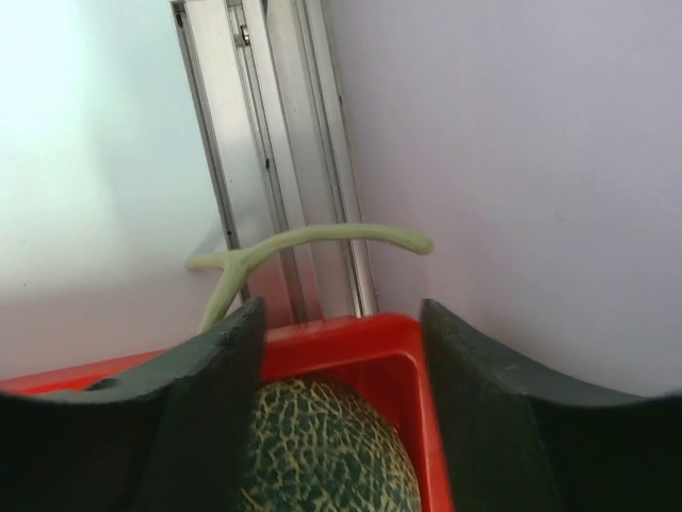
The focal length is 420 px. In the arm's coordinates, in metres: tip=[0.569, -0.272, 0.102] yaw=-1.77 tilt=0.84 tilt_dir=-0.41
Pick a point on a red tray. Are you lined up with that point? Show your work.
Red tray: pixel (375, 352)
Where the gripper would land if lowered vertically: (303, 274)
Gap right in the image ≈ 0.013 m
Gap up in the image ≈ -0.019 m
Image right, in the arm's axes = (cos(yaw), sin(yaw)) = (cos(-1.77), sin(-1.77)) = (-0.198, -0.980)
Image up, in the arm's axes = (-sin(yaw), cos(yaw)) = (0.980, -0.198)
Move = gap right × image right + gap up × image up = 0.013 × (-0.198, -0.980) + (-0.019) × (0.980, -0.198) = (-0.021, -0.009) m
New position = tip + move = (0.569, -0.272) + (-0.021, -0.009) = (0.548, -0.281) m
Distance to move = √((-0.021)² + (-0.009)²) = 0.023 m
Lined up (within 0.02 m)? 0.023 ≥ 0.02, so no
